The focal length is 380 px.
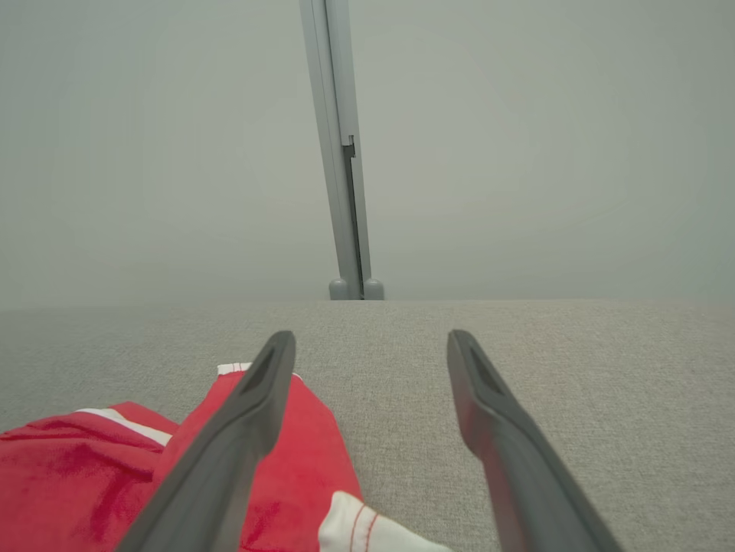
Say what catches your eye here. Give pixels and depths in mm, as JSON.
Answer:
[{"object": "garment", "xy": [66, 475], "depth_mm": 164}]

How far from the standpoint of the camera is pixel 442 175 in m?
0.650

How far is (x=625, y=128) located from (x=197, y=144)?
698 mm

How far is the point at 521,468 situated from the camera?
0.214 feet

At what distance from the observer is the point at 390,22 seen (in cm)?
56.7

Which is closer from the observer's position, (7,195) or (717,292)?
(717,292)

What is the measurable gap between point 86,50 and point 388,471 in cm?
81.4

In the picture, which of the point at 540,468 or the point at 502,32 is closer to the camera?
the point at 540,468

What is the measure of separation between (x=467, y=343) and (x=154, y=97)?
2.498 ft

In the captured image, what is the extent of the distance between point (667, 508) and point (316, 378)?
231 mm

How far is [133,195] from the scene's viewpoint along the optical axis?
0.753 m

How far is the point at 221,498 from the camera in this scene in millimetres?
60

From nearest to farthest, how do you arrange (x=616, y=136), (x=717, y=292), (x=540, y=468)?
(x=540, y=468) → (x=616, y=136) → (x=717, y=292)

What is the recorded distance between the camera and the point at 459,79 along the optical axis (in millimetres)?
584

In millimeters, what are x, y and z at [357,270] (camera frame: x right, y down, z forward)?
(-23, -11, 773)

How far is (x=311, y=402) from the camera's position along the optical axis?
0.237m

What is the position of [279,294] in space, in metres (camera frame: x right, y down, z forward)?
(-0.188, 0.039, 0.796)

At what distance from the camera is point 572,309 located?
38.2 centimetres
